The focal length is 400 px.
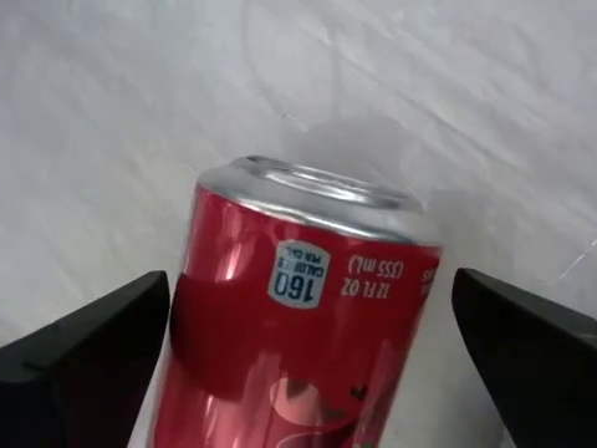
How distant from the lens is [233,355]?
0.274 ft

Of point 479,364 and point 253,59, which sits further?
point 253,59

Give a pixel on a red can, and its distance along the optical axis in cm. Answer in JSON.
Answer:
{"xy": [297, 329], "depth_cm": 8.1}

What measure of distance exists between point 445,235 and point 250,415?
94 millimetres

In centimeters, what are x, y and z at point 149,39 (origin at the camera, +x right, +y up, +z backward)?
(-5.5, 6.8, -14.6)

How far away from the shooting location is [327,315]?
0.267ft

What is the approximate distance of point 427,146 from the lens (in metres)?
0.141

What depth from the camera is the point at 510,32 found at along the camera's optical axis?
0.434 feet

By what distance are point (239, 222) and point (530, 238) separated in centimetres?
11.0

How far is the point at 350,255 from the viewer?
80mm

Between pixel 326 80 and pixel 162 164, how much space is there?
0.070 metres

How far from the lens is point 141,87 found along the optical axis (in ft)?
0.490

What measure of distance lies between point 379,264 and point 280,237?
21 mm

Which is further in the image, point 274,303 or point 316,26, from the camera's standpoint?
point 316,26

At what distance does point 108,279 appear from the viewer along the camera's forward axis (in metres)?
0.165

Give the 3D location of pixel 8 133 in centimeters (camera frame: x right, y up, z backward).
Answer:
(-12.0, 3.7, -15.9)

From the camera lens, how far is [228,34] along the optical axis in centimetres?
14.2

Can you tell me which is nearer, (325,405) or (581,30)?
(325,405)
